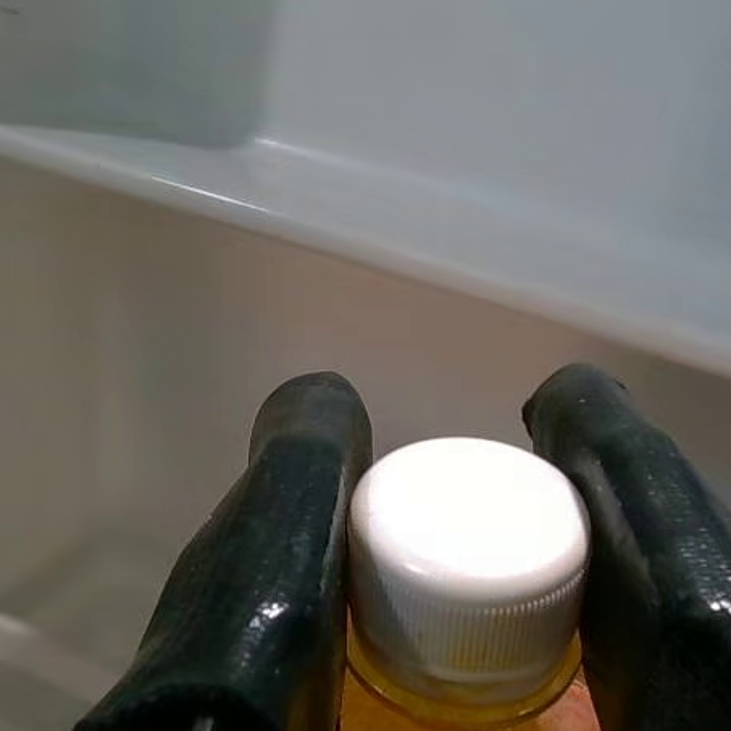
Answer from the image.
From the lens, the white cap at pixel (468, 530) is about 6.7 cm away.
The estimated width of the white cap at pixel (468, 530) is 2.4 cm.
